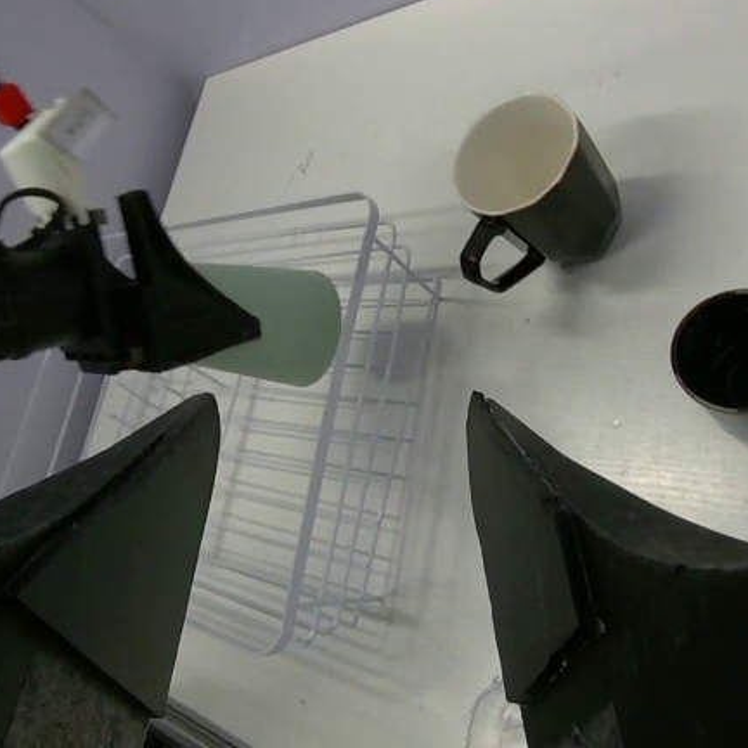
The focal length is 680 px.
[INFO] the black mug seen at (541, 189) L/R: right
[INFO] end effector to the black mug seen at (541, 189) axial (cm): 23.8
